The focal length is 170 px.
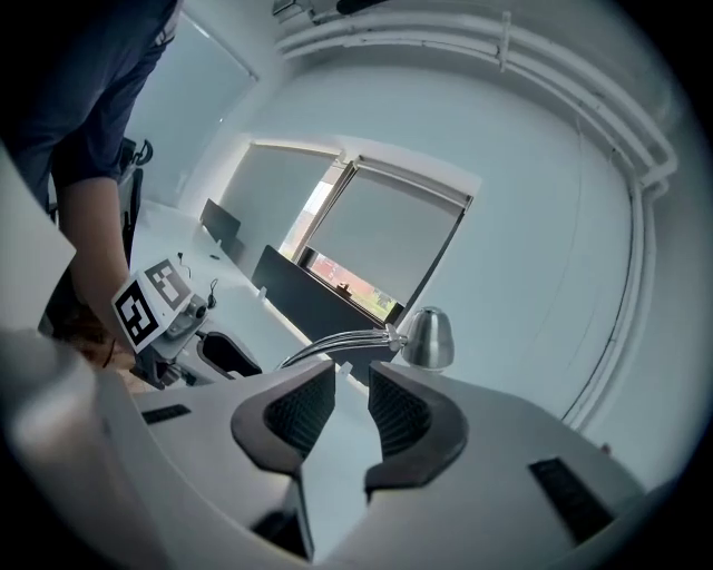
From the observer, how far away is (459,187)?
0.72m

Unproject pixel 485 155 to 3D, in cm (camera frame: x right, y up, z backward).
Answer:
(61.6, 60.2, -56.7)

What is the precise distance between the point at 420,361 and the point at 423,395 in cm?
9.6

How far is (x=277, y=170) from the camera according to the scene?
1.13 metres

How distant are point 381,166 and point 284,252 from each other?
834mm

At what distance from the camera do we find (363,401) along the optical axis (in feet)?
1.80

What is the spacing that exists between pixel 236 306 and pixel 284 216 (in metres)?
0.70

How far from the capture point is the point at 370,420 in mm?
472

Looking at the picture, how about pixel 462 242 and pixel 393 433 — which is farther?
pixel 462 242

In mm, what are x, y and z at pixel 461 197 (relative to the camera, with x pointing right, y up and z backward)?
(561, 446, -749)

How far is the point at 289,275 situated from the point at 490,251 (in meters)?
0.87

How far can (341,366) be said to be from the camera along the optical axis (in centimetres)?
63.3

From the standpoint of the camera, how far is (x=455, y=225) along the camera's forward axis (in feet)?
2.56

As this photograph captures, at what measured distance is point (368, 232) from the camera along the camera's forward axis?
92.0cm

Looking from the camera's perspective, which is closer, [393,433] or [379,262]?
[393,433]

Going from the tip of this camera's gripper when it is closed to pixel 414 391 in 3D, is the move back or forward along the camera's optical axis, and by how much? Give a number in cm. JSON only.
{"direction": "back", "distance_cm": 3.9}

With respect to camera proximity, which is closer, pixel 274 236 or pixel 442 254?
pixel 442 254

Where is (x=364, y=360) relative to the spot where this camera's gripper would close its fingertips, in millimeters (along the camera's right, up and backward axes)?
(43, -243, -496)

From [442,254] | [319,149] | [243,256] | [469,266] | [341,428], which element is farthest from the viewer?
[243,256]

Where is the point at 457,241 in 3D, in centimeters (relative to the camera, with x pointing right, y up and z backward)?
(40.7, 16.4, -60.4)

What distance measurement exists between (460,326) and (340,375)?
1.672ft

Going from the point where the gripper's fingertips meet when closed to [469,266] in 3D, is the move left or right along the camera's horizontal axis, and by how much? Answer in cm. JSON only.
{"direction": "right", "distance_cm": 45.3}

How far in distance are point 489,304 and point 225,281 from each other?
47.04 inches

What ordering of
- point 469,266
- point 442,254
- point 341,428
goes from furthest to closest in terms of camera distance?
point 442,254, point 469,266, point 341,428

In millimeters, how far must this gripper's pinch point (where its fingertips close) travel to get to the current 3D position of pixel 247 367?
182

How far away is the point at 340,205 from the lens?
0.98 meters

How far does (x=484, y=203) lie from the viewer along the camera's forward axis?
572mm
